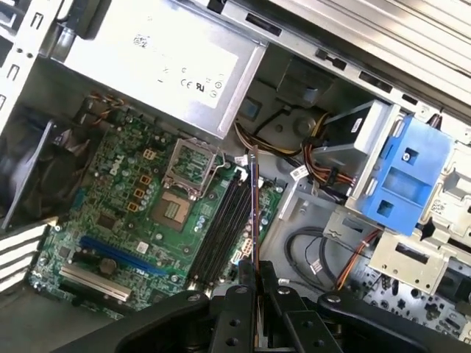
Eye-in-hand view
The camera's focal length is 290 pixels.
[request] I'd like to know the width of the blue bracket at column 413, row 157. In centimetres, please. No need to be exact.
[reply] That'd be about 4 centimetres.
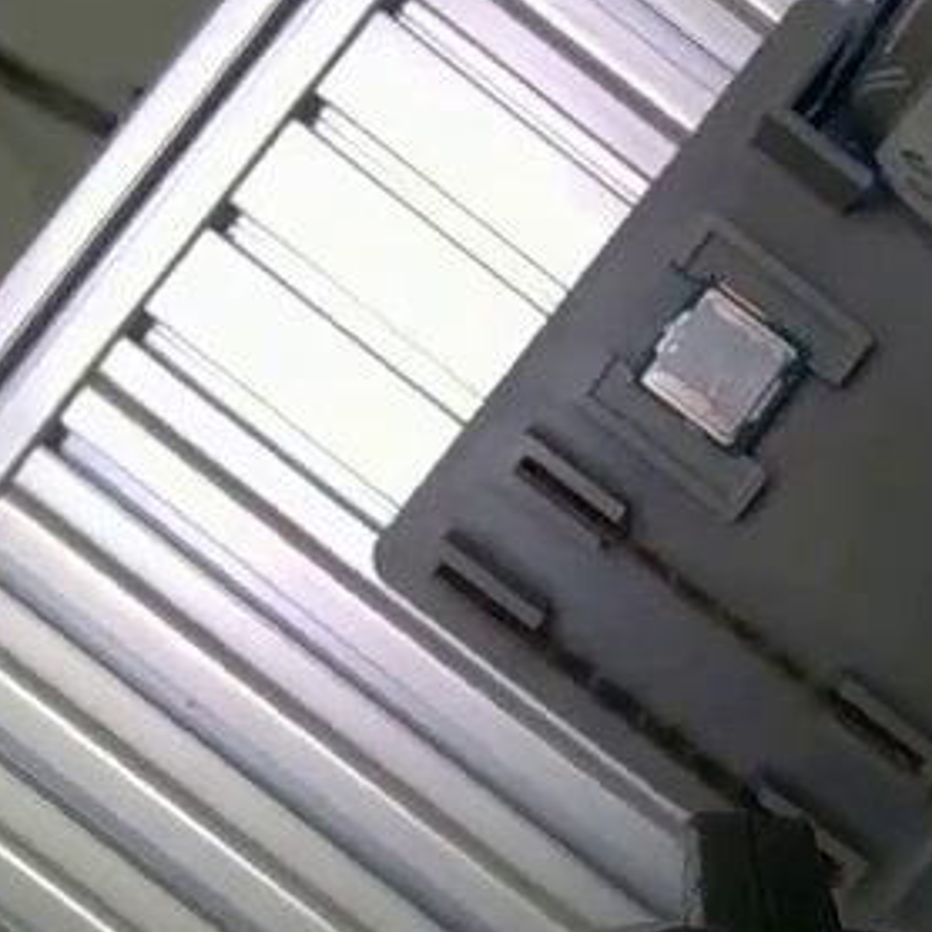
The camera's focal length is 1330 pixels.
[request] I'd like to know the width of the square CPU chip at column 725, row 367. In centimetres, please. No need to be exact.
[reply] That'd be about 4 centimetres.
